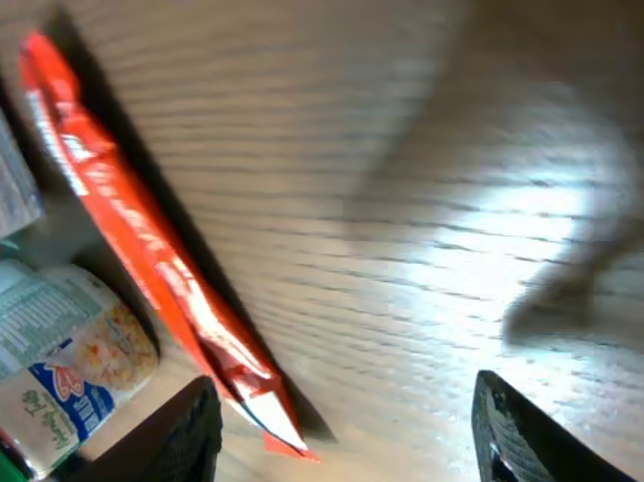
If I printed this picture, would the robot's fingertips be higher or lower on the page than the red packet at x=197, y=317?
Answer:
lower
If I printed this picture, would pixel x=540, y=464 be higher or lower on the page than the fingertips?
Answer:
lower
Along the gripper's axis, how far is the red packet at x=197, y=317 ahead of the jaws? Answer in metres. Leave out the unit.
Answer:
0.050
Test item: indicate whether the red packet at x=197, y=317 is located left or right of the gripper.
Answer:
left
